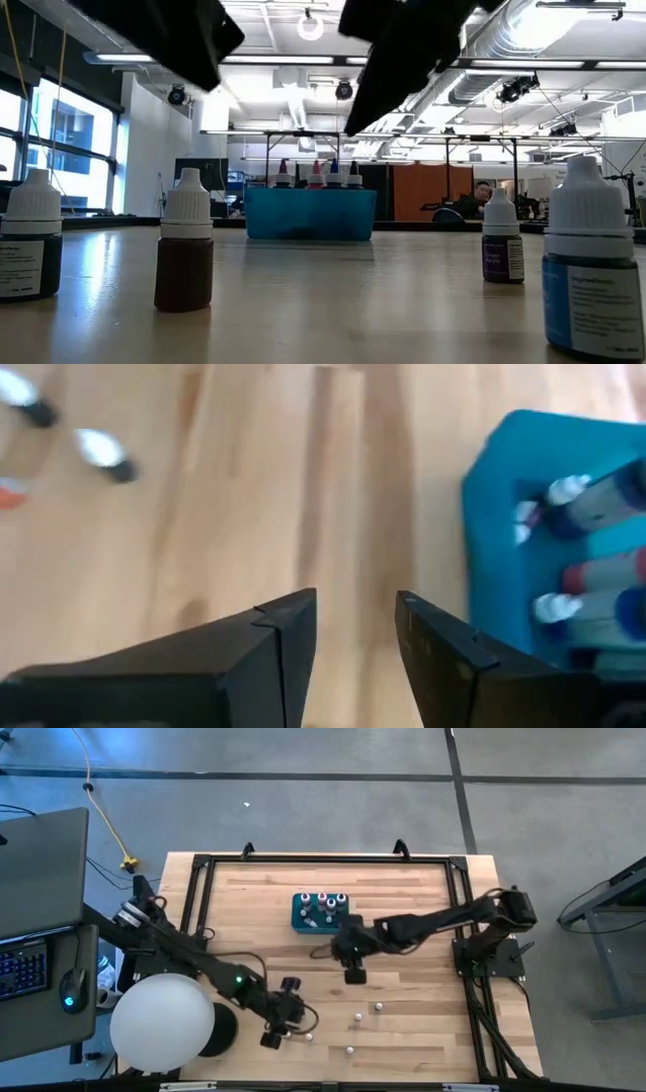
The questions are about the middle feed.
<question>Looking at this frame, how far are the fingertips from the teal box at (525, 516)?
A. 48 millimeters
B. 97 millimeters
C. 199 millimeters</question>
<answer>C</answer>
